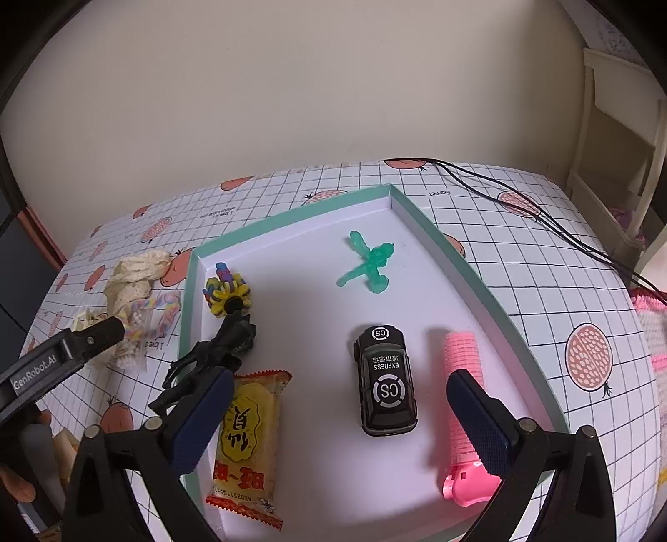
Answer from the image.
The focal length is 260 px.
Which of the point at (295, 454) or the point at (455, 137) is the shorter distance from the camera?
The point at (295, 454).

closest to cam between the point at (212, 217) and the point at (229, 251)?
The point at (229, 251).

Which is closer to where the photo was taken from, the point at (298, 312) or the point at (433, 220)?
The point at (298, 312).

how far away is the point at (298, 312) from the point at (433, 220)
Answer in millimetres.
158 millimeters.

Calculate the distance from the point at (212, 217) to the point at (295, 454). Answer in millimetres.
306 millimeters.

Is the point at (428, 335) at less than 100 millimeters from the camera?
Nope.

